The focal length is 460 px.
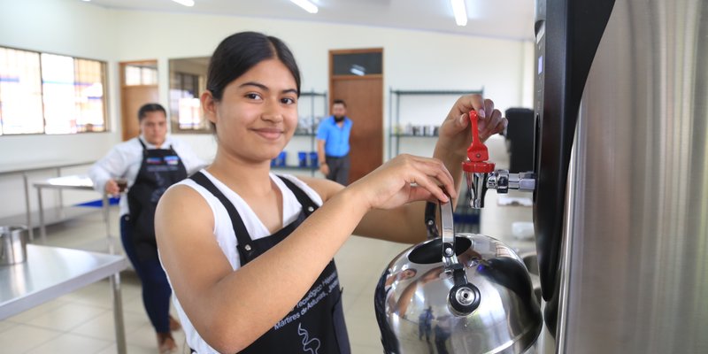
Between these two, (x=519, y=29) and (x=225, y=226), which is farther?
(x=519, y=29)

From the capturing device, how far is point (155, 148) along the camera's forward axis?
3059 mm

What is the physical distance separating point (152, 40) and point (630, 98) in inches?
361

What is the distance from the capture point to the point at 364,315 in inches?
127

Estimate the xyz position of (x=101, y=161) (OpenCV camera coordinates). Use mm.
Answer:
(-1648, -101, 2994)

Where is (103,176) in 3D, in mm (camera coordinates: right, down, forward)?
(-1607, -3, 2951)

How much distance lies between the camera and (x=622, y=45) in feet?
1.58

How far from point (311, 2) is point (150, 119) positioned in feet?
12.8

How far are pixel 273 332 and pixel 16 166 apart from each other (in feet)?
19.0

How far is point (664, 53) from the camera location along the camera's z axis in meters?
0.47

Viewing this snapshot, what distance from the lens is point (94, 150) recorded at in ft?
25.3

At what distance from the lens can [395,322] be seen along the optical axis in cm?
60

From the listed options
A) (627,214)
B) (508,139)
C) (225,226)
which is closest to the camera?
(627,214)

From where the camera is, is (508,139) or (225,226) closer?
(225,226)

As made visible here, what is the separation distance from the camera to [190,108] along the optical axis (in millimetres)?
8602

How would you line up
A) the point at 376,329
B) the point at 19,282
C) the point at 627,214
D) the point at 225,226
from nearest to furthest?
the point at 627,214
the point at 225,226
the point at 19,282
the point at 376,329

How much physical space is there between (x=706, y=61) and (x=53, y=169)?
6.93 meters

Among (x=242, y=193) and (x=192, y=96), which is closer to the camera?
(x=242, y=193)

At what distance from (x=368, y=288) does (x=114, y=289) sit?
6.88 feet

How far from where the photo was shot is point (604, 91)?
49 cm

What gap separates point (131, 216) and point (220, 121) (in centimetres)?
219

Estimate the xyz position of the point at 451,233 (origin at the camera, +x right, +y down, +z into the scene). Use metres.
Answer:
(0.13, 0.07, 0.60)

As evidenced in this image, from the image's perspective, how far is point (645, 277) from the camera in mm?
501
